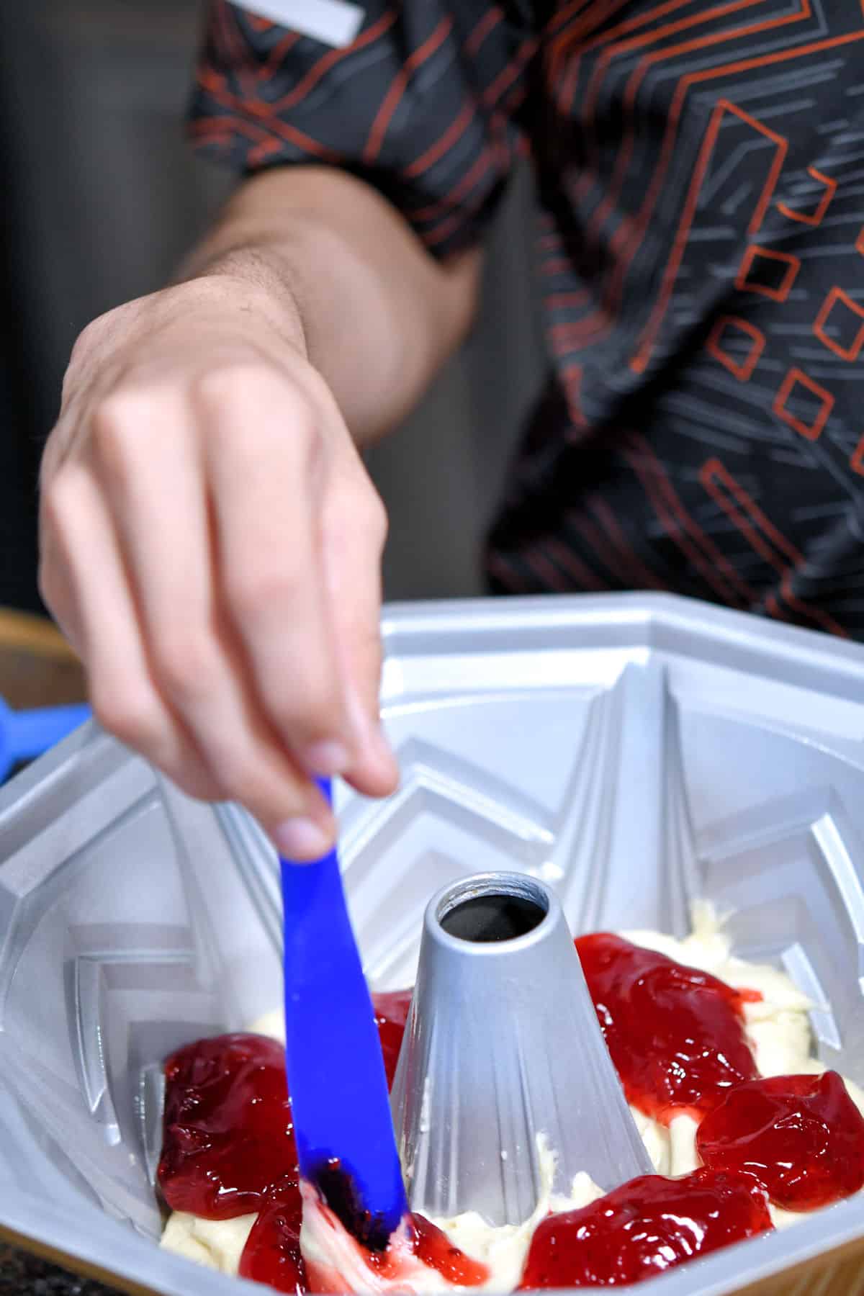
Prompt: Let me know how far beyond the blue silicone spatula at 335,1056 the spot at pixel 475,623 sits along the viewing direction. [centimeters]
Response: The spot at pixel 475,623 sits 17.2 cm further back.

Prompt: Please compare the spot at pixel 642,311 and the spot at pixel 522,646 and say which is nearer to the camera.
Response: The spot at pixel 522,646 is the nearer one.

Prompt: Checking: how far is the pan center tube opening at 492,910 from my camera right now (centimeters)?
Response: That's 54.7 cm.

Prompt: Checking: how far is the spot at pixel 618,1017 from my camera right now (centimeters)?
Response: The camera is 58.1 cm from the spot at pixel 618,1017.

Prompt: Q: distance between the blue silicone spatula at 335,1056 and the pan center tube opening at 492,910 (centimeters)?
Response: Best guess: 7.6 cm.

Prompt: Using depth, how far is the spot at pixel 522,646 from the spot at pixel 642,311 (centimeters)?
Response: The distance is about 19.1 cm.

